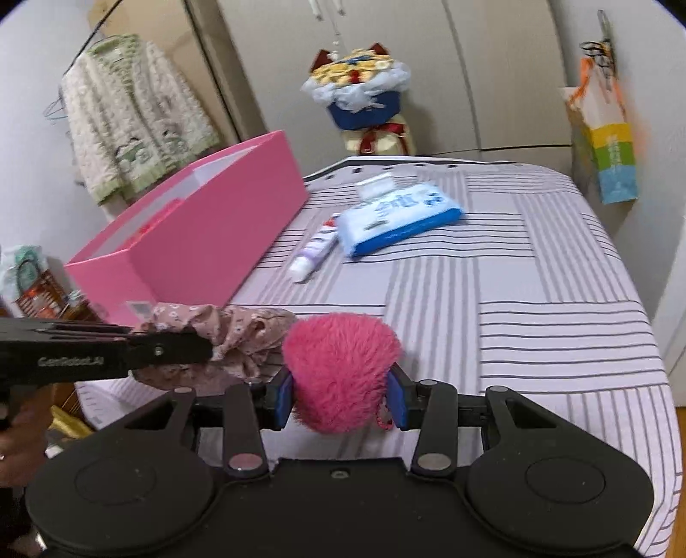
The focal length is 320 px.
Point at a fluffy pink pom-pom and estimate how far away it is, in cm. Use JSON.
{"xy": [339, 359], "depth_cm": 12.9}
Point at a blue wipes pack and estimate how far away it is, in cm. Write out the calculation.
Position in the image: (398, 213)
Edges: (338, 236), (448, 197)
Apparent span = sqrt((448 - 338)^2 + (236 - 197)^2) = 117 px
Physical span ≈ 11.9 cm
Distance from the camera = focal length * physical span / apparent span = 320 * 11.9 / 117 = 32.5 cm
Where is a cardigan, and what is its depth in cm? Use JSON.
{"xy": [139, 125], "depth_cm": 85.0}
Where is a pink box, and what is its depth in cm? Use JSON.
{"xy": [210, 221], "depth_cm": 28.5}
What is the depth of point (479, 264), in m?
0.249
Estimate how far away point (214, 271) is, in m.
0.294
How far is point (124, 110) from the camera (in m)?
0.784
